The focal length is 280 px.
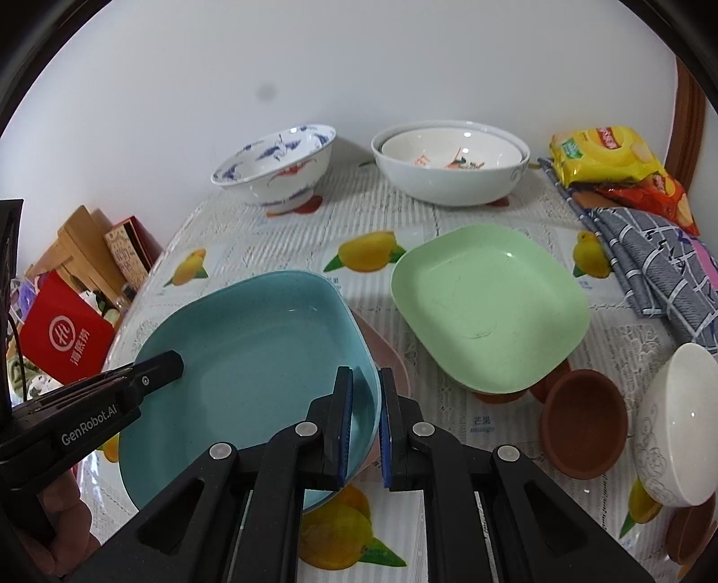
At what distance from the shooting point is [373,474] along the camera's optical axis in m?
0.150

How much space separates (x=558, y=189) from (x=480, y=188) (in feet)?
0.588

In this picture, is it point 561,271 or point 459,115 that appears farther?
point 459,115

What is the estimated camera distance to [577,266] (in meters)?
0.218

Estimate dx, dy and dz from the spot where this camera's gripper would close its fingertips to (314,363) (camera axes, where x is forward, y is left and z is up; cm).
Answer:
(1.9, 2.9, 0.5)

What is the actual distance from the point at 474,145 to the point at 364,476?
41.2cm

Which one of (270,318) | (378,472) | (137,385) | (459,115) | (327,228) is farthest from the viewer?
(459,115)

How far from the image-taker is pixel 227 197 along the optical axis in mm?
427

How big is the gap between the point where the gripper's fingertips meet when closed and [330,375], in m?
0.023

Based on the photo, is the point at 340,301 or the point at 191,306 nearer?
the point at 340,301

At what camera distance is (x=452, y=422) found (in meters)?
0.163

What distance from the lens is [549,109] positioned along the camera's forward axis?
11.08 inches

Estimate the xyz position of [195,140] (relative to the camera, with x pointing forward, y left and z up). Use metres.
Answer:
(0.380, 0.320, 0.312)

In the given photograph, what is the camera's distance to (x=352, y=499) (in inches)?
5.58

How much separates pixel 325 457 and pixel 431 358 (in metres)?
0.138

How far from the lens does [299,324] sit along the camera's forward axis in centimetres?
16.7

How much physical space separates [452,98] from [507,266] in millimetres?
285

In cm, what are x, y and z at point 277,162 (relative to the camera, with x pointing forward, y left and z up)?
(38.8, 14.2, 23.2)

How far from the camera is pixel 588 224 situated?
0.789 feet

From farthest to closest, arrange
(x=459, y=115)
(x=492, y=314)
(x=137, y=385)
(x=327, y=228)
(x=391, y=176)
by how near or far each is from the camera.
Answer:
(x=459, y=115) > (x=327, y=228) > (x=391, y=176) > (x=492, y=314) > (x=137, y=385)

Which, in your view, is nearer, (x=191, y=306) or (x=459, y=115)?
(x=191, y=306)

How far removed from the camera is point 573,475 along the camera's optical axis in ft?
0.331

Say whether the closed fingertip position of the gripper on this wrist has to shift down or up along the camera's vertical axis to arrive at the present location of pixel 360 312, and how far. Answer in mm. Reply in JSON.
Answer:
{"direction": "up", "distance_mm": 31}

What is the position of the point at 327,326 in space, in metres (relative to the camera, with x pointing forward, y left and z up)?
(0.158, 0.022, -0.012)

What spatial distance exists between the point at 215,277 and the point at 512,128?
483mm

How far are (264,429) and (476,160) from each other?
0.400 meters

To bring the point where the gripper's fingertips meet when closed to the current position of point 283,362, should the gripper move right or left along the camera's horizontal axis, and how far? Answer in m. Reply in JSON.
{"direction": "left", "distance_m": 0.048}
